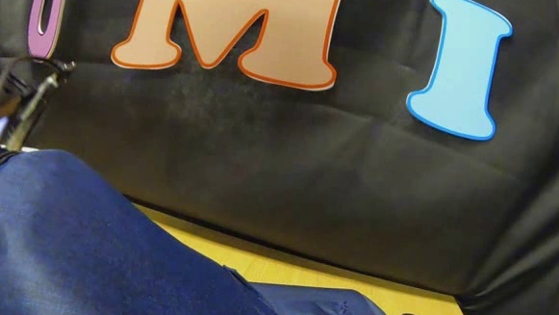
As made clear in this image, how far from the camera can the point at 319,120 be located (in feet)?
1.54

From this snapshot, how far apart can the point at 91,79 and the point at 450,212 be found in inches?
27.64

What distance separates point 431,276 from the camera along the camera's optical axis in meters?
0.51

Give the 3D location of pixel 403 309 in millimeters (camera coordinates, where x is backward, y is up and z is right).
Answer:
(-445, -290, 222)

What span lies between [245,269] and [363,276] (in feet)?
0.79

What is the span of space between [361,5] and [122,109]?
0.44 m

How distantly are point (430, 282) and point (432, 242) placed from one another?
111mm

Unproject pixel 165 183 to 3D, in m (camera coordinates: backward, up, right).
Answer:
(-0.536, -0.048, -0.209)

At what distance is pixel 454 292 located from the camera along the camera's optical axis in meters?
0.51

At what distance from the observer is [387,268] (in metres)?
0.52

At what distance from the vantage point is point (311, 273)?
50.9 centimetres

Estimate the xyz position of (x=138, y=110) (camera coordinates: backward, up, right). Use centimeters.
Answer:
(-49.8, 10.4, -24.4)

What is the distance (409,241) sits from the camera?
49.9 cm

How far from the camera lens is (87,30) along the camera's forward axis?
45.1cm

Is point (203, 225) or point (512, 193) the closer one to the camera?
point (512, 193)

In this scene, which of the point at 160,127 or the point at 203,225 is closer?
the point at 160,127

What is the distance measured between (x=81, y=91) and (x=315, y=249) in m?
0.57

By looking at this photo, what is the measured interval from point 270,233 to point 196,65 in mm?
352

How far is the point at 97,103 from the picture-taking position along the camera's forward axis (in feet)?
1.65

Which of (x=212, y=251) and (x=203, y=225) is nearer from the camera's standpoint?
(x=212, y=251)

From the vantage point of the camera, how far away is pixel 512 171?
17.25 inches
